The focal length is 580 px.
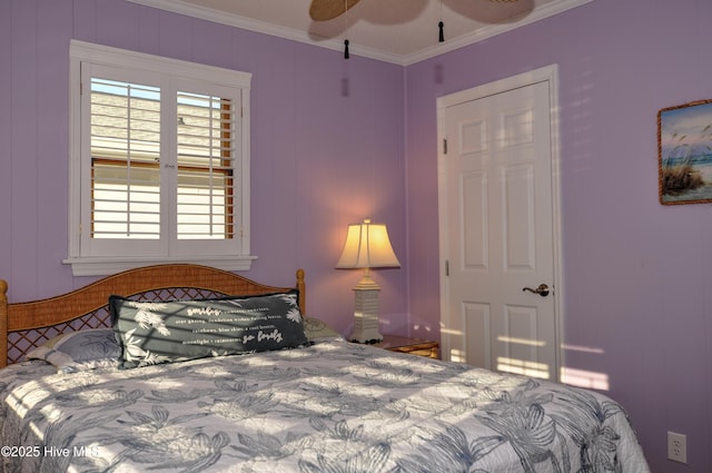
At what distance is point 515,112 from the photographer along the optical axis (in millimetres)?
3689

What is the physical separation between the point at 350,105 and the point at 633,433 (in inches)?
114

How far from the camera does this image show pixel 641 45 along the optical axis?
3.06 meters

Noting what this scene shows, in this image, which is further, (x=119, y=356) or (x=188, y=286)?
(x=188, y=286)

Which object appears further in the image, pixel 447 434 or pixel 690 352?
pixel 690 352

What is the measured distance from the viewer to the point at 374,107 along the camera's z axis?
435 cm

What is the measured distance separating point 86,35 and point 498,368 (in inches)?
124

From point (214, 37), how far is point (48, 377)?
2185 millimetres

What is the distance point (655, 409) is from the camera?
9.78ft

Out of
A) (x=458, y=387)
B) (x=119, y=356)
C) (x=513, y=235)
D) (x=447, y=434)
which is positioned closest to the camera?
(x=447, y=434)

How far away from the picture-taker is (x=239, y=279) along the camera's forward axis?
3.54m

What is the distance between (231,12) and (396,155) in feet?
5.25

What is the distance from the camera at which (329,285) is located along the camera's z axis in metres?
4.04

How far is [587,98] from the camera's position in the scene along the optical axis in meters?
3.31

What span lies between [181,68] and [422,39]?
1681mm

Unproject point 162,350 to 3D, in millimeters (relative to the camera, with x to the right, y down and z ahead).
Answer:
(-869, 511, 2605)

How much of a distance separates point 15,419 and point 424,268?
288cm

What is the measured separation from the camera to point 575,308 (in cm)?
336

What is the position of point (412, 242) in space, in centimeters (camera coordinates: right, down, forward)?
(43, 4, 445)

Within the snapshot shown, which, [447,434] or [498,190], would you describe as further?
[498,190]

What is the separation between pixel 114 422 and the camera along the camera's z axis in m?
1.75

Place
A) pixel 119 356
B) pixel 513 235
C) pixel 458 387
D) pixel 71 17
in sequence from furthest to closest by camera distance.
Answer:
pixel 513 235, pixel 71 17, pixel 119 356, pixel 458 387

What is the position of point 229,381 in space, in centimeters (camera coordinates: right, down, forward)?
(-50, 57, 228)
